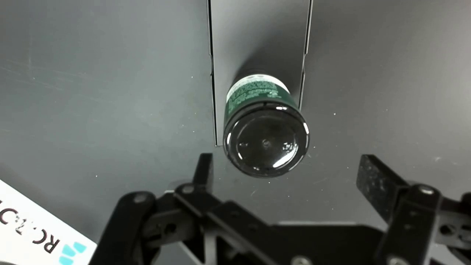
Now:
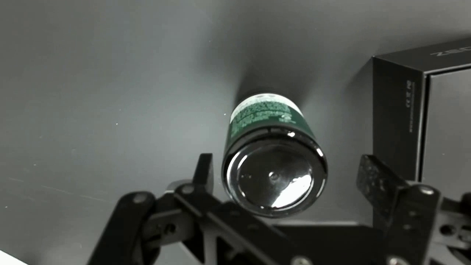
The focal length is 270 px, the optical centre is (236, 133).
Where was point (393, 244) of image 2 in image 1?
on the gripper
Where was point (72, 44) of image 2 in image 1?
out of view
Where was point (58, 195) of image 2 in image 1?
out of view
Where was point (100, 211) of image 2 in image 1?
out of view
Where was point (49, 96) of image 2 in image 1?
out of view
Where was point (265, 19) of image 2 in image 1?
out of view
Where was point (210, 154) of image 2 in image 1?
on the gripper
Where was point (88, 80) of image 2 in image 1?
out of view
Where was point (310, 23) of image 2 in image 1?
out of view
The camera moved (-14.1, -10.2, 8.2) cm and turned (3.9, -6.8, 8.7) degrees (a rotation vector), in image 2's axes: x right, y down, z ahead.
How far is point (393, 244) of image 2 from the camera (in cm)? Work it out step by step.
In image 1: it moves with the camera, so can't triangulate
Depth by eye ~ 7.6 cm
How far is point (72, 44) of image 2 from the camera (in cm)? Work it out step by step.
In image 1: out of view, so can't triangulate
Depth by eye ~ 24.8 cm
